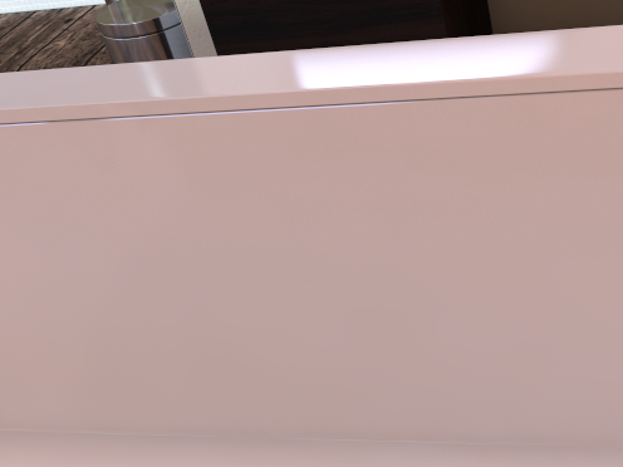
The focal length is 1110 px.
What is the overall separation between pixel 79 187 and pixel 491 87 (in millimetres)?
404

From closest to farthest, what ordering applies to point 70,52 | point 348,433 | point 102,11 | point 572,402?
1. point 572,402
2. point 348,433
3. point 102,11
4. point 70,52

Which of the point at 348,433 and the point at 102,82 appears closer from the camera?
the point at 102,82

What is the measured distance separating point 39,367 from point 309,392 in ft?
0.98

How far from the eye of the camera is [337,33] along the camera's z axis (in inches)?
73.3

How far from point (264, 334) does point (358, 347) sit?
95 millimetres

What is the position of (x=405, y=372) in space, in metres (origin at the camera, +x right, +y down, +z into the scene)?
(0.09, 0.13, 1.06)

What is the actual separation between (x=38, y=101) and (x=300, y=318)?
31cm

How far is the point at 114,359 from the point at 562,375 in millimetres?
457

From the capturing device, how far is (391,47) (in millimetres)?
957

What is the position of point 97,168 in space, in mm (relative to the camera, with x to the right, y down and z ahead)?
(-192, -58, 1026)

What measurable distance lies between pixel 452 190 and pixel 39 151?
0.38 metres

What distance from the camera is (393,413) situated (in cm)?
108

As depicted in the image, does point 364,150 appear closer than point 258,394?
Yes

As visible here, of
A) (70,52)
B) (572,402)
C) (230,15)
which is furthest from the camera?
(70,52)

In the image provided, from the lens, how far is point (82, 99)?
99 cm

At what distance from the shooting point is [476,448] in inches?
41.4

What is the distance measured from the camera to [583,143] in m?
0.87

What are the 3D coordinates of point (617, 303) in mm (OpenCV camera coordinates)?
(265, 61, 947)

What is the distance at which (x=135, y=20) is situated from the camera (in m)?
2.44

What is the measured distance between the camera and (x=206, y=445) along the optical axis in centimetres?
115

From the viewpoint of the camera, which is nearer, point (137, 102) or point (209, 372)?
point (137, 102)

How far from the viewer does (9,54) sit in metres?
3.34
